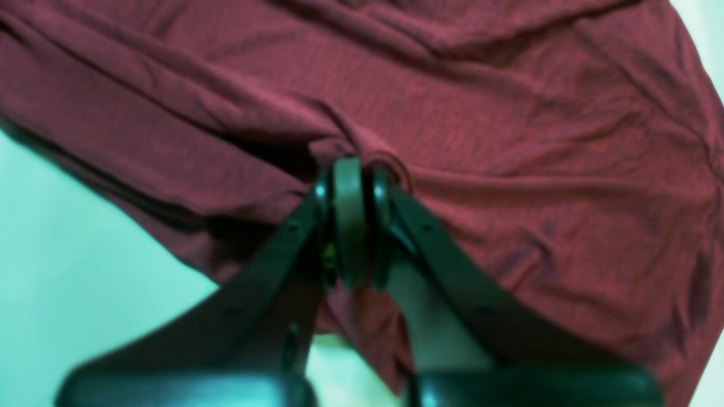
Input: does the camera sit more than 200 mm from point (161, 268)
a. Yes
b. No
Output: b. No
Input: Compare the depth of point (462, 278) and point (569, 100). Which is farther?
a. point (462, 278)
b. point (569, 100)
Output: b. point (569, 100)
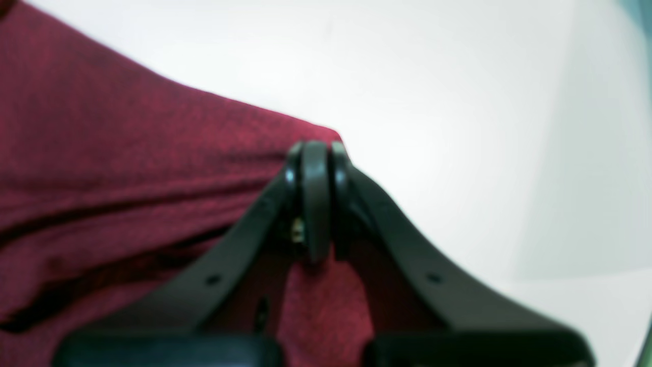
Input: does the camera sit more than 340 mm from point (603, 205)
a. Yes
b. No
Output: b. No
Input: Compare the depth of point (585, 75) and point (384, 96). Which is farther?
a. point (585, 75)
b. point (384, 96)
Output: a. point (585, 75)
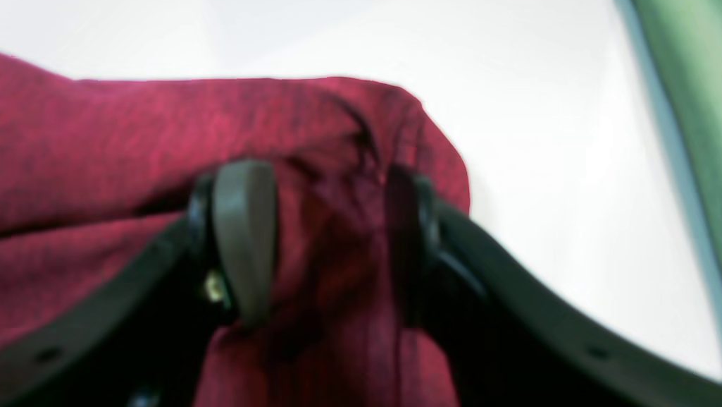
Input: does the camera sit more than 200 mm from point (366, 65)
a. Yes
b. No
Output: b. No
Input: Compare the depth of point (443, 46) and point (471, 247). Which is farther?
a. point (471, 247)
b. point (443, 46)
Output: b. point (443, 46)
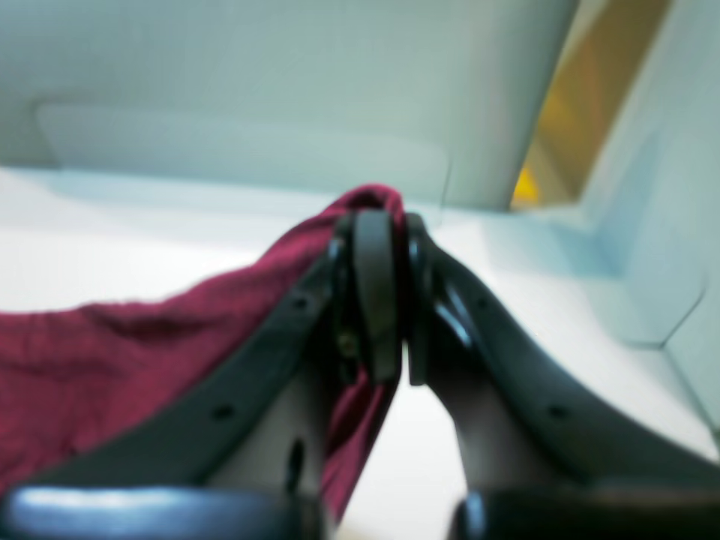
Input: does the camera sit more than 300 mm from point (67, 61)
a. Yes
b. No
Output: a. Yes
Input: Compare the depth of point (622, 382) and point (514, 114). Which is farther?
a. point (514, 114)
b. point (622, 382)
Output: a. point (514, 114)
